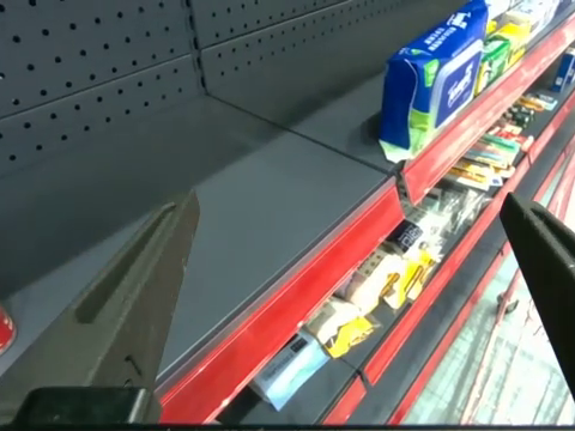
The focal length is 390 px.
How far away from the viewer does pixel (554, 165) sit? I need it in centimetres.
157.9 centimetres.
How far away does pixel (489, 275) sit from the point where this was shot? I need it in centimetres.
130.3 centimetres.
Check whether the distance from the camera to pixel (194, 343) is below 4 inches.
No.
